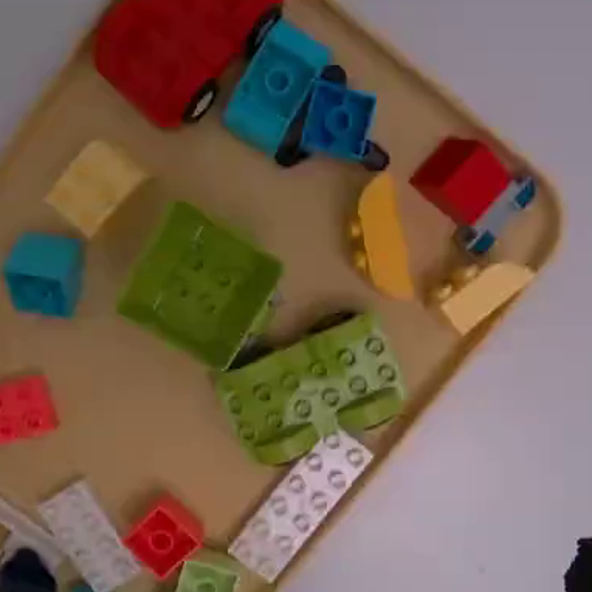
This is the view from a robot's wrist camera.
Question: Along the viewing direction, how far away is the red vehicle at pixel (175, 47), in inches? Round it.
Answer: 12 inches from the camera.

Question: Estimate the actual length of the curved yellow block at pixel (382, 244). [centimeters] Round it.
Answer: Around 6 centimeters long.

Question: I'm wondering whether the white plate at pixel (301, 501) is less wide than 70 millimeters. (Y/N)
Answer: Y.

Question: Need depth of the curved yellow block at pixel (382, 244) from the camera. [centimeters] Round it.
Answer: 30 centimeters, roughly.

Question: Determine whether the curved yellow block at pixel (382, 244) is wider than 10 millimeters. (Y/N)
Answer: Y.

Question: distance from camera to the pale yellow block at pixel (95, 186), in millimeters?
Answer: Depth: 312 millimeters.

